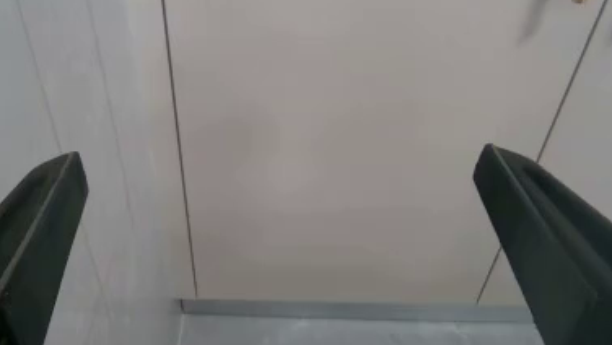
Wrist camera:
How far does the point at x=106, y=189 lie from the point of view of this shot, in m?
About 0.472 metres.
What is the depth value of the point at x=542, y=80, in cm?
Estimated at 62.5 centimetres.
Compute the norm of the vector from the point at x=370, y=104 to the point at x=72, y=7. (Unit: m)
I get 0.345 metres.
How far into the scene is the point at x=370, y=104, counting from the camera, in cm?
About 62.6 centimetres from the camera.
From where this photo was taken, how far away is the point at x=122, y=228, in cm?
It's about 52.4 centimetres away.
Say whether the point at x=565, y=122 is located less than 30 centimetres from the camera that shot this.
No
